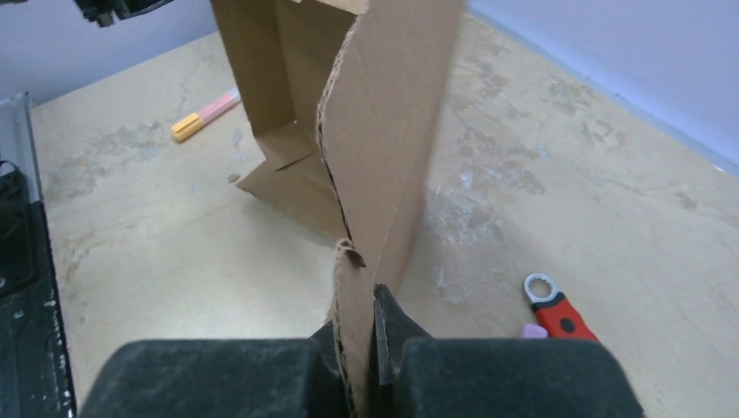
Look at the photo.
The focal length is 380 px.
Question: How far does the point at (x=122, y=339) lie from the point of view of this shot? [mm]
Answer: I'd estimate 384 millimetres.

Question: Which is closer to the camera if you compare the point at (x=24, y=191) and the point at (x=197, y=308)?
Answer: The point at (x=197, y=308) sits closer.

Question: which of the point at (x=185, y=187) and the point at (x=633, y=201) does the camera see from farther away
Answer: The point at (x=185, y=187) is the farther one.

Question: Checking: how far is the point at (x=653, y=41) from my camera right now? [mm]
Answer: The depth is 463 millimetres.

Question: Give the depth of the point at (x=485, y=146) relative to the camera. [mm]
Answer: The camera is 478 millimetres from the point at (x=485, y=146).

